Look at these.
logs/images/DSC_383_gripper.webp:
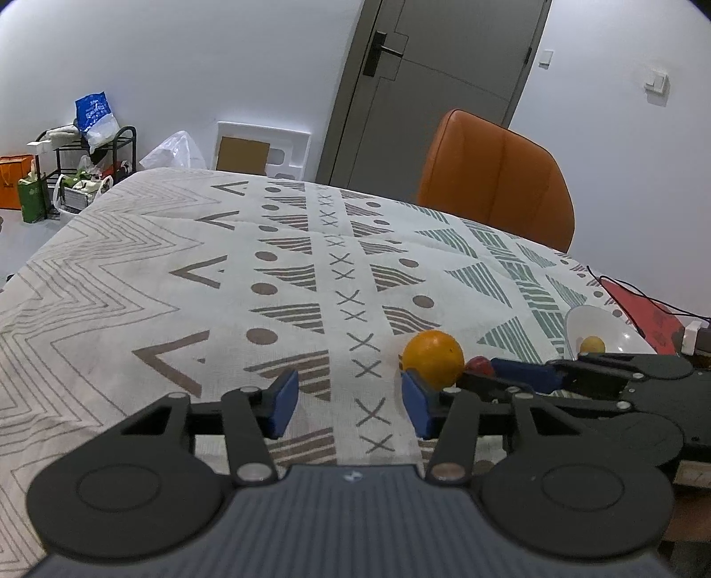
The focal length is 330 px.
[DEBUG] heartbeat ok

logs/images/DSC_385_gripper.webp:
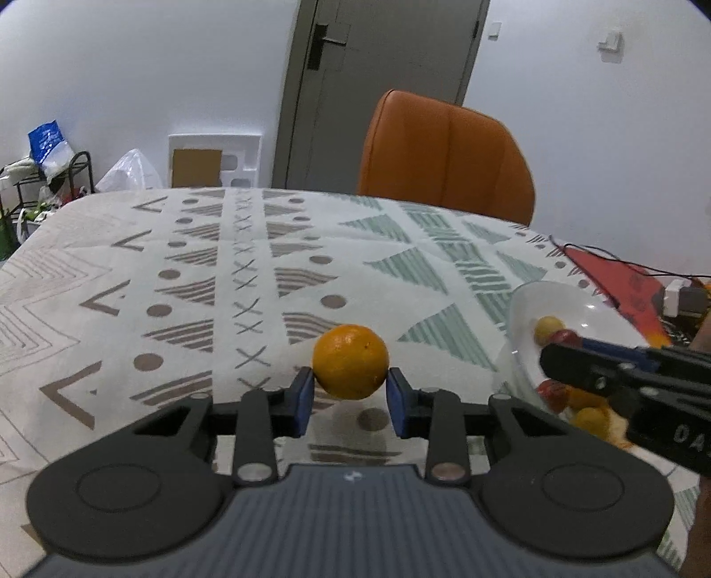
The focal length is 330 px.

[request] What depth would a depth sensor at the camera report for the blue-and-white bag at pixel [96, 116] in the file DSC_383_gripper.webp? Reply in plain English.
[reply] 107.5cm from the camera.
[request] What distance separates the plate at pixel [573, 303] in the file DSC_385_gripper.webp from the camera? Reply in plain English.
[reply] Close to 27.4cm.
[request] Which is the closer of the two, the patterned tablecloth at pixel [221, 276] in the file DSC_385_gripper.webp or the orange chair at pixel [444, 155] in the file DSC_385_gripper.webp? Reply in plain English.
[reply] Looks like the patterned tablecloth.
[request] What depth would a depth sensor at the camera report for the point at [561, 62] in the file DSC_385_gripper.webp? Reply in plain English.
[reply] Roughly 80.4cm.
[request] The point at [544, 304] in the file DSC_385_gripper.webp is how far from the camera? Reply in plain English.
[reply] Roughly 26.3cm.
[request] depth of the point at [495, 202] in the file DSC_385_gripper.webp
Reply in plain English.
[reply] The camera is 74.1cm from the point at [495, 202] in the file DSC_385_gripper.webp.
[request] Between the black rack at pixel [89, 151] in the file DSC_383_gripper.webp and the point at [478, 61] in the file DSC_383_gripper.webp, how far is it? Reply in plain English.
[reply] 196.8cm or so.
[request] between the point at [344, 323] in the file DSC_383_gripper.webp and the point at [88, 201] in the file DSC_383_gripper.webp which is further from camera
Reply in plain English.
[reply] That would be the point at [88, 201] in the file DSC_383_gripper.webp.
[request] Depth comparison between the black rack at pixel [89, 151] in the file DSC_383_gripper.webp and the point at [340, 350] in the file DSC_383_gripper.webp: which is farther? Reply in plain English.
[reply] The black rack at pixel [89, 151] in the file DSC_383_gripper.webp is the farther one.
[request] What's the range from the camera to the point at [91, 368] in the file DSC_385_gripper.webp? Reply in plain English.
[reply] About 15.0cm.
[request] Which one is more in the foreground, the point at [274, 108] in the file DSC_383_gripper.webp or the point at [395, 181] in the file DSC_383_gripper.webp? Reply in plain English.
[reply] The point at [274, 108] in the file DSC_383_gripper.webp, it seems.
